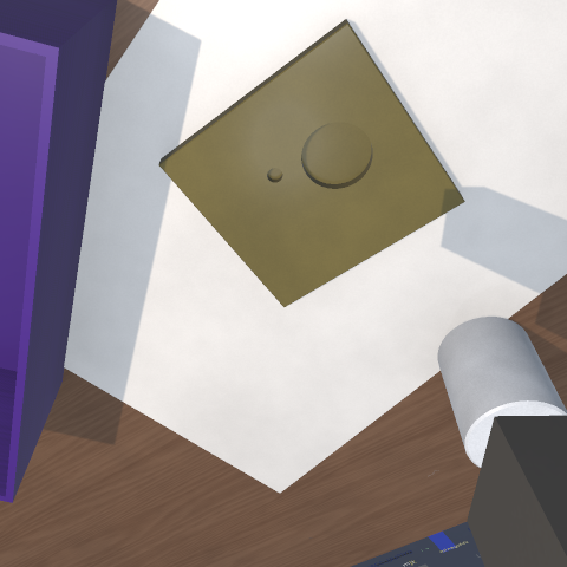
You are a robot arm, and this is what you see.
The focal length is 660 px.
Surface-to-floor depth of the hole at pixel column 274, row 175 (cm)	0.4
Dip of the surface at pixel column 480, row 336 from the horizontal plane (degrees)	90
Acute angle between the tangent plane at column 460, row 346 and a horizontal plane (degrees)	90
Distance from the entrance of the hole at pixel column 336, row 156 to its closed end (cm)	0.5
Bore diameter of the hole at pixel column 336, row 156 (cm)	3.2
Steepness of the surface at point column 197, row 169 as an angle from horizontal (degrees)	0
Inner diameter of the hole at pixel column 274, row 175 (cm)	0.7
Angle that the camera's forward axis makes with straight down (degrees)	33
